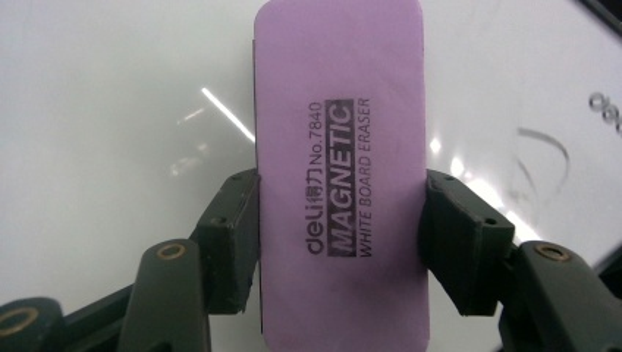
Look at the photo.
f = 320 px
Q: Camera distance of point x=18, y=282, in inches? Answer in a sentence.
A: From the lens, point x=18, y=282 is about 7.8 inches away.
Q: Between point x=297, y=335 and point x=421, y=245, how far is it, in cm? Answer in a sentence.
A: Between point x=421, y=245 and point x=297, y=335, the distance is 4.3 centimeters.
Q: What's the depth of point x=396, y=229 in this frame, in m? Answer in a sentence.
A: Point x=396, y=229 lies at roughly 0.086 meters from the camera.
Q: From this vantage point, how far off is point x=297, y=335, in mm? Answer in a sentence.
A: From the lens, point x=297, y=335 is about 91 millimeters away.
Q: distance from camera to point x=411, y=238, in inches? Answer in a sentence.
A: In this image, the depth of point x=411, y=238 is roughly 3.4 inches.
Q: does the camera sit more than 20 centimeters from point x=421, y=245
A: No.
